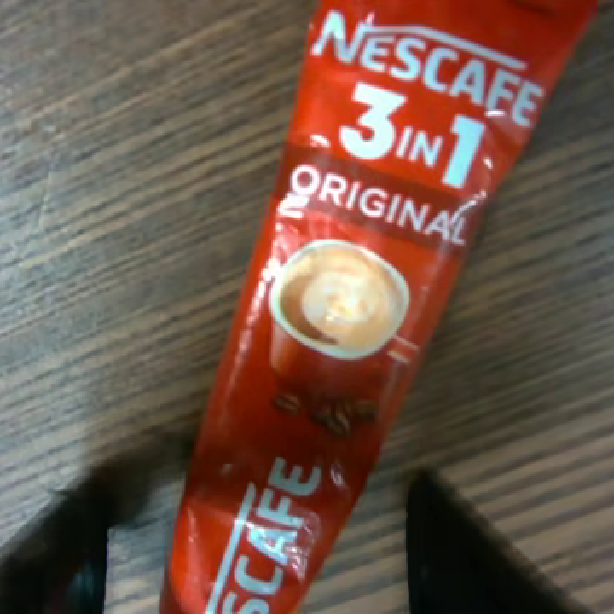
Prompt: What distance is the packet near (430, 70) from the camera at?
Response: 6.8 centimetres

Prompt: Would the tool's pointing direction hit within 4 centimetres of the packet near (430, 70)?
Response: no

